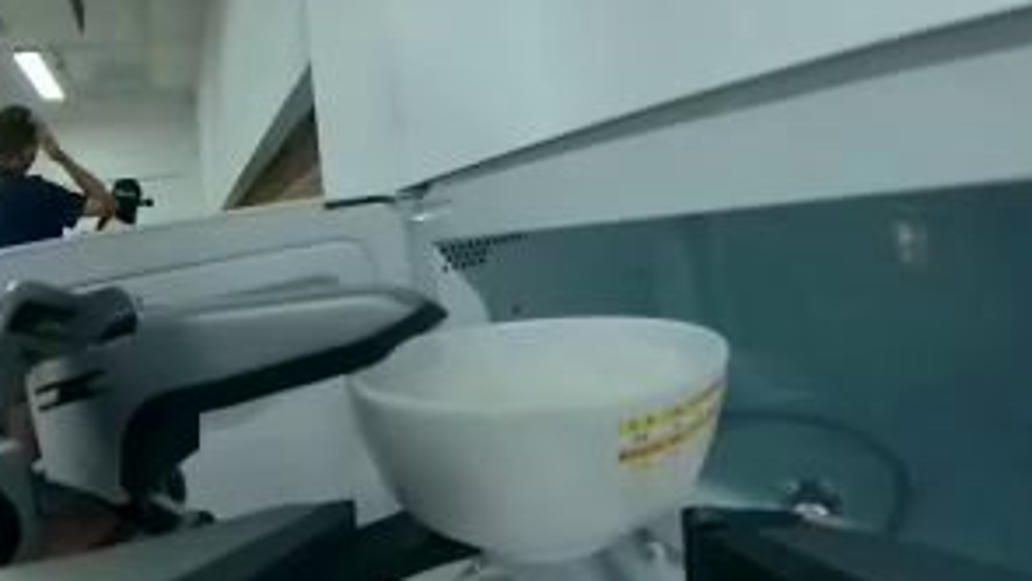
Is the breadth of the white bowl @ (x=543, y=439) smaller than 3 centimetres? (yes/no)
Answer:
No.
